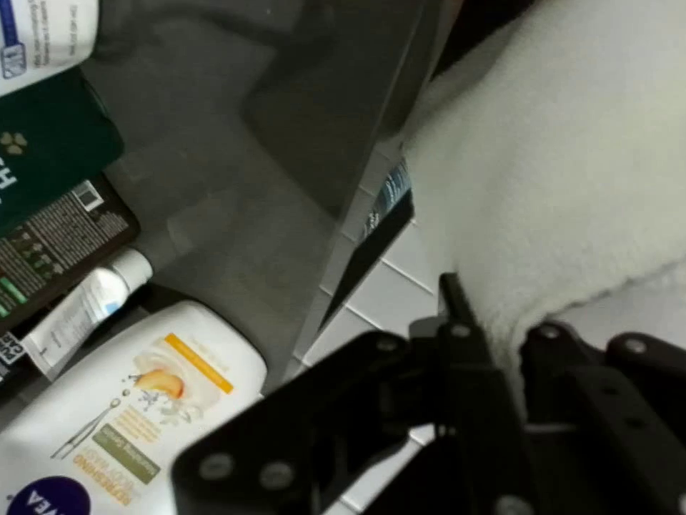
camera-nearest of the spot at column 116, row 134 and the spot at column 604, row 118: the spot at column 604, row 118
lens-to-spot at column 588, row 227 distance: 5 inches
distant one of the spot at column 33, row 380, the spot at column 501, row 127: the spot at column 33, row 380
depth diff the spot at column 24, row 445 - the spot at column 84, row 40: 2 inches
